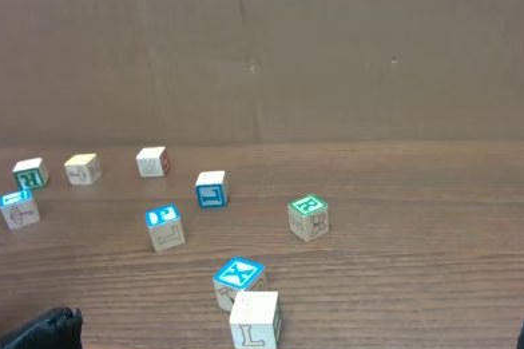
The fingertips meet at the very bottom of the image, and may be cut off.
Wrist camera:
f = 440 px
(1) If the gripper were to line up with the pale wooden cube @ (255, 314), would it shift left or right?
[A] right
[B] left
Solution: [B]
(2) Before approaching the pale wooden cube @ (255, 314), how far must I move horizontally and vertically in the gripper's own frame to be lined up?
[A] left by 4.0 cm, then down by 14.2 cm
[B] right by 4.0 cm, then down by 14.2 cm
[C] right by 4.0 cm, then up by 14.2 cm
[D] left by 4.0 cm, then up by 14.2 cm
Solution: [A]
